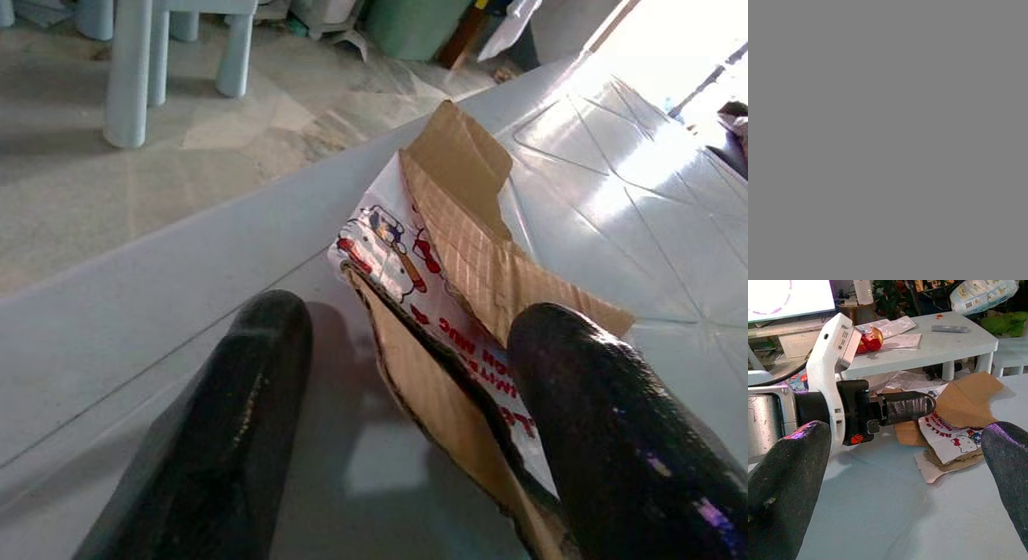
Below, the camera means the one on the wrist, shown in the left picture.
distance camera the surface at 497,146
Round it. 19 cm.
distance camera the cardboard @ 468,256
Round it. 14 cm.
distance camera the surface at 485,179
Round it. 17 cm.
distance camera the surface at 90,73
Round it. 93 cm.
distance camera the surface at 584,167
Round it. 29 cm.
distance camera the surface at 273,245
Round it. 13 cm.
